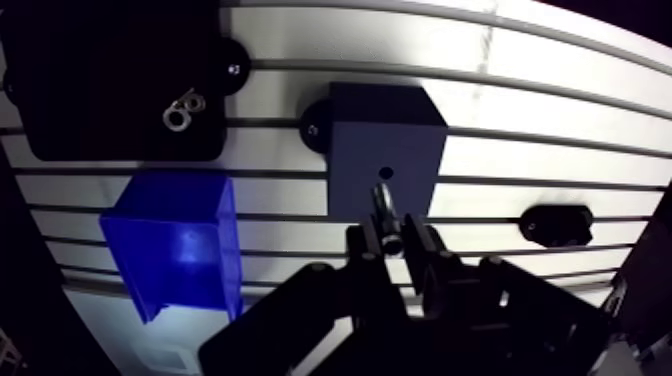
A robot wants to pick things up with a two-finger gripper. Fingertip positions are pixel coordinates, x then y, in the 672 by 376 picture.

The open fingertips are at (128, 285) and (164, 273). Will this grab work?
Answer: Yes

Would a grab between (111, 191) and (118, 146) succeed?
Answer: No

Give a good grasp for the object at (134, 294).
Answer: [[201, 251], [257, 249]]

